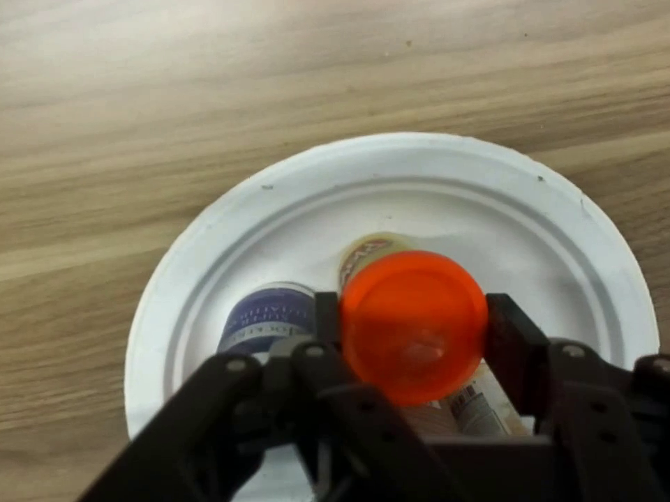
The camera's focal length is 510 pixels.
| pixel (368, 341) z distance from camera | 158 mm |
| farther item, pixel (299, 169) vs pixel (67, 366) | pixel (67, 366) |
| farther target (pixel (218, 408), pixel (81, 199)) | pixel (81, 199) |
| spatial distance pixel (93, 157) to pixel (368, 341) | 128 mm |
